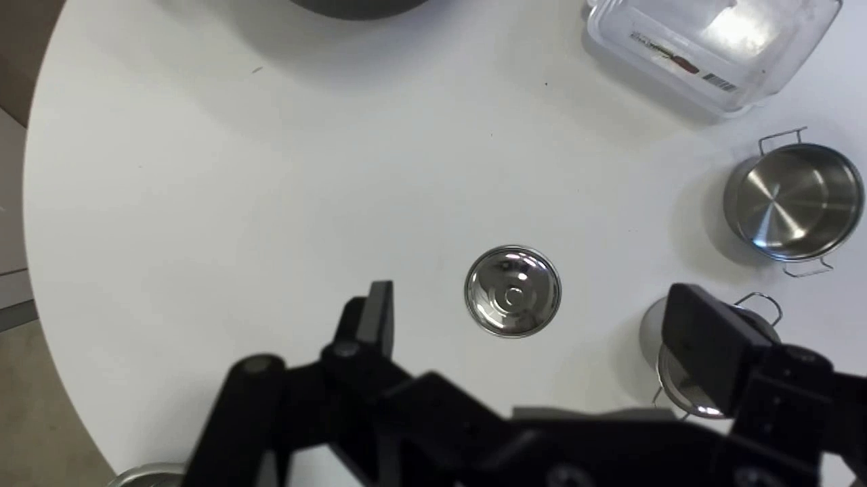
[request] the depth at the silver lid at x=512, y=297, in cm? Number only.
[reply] 49.4
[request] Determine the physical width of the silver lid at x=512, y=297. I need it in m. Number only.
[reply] 0.095
